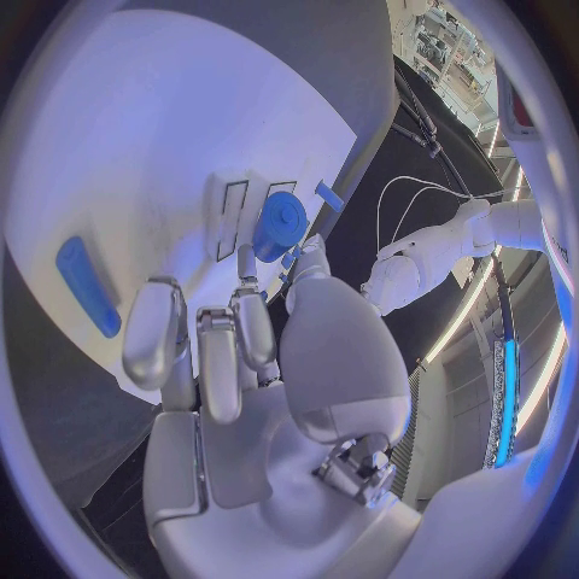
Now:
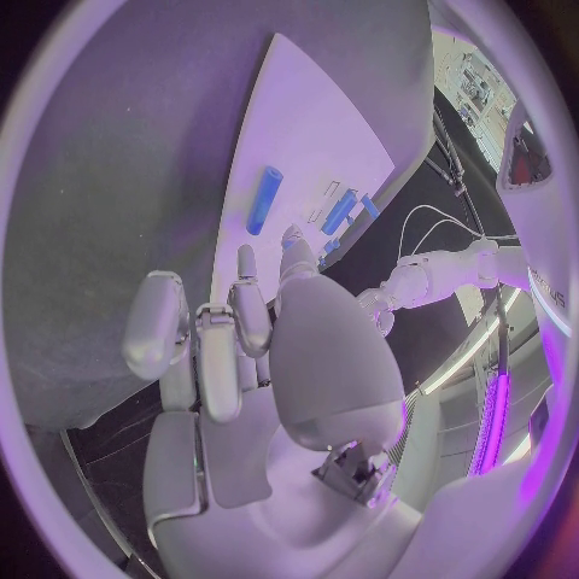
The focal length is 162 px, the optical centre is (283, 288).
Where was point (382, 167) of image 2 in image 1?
[338, 140]
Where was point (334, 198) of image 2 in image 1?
[254, 212]
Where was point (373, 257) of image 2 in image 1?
[350, 247]
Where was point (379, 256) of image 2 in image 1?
[356, 244]
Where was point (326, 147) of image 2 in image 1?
[184, 136]
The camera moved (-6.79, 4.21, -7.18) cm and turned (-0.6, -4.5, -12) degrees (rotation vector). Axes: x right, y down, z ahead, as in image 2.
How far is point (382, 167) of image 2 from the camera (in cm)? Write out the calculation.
Match in image 1: (338, 140)
Lens distortion: too large to triangulate
Depth by eye ≈ 23.9 cm
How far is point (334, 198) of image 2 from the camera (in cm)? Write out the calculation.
Match in image 1: (254, 212)
Lens distortion: too large to triangulate
Depth by eye ≈ 19.0 cm
